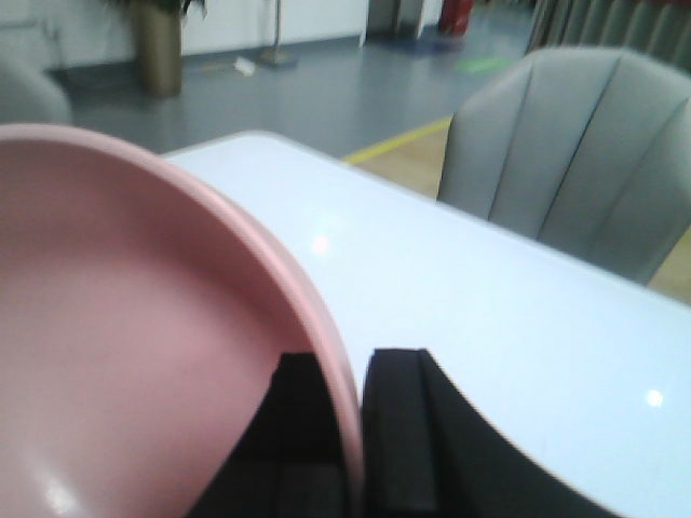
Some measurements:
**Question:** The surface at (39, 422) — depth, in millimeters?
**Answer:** 154 millimeters

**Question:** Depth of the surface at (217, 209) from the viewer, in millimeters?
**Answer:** 101 millimeters

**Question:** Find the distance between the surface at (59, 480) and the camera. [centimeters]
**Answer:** 15.5 centimeters

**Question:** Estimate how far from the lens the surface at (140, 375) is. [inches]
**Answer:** 6.2 inches

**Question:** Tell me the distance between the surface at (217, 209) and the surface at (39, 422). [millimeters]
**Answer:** 100 millimeters

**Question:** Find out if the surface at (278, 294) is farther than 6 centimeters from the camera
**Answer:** yep

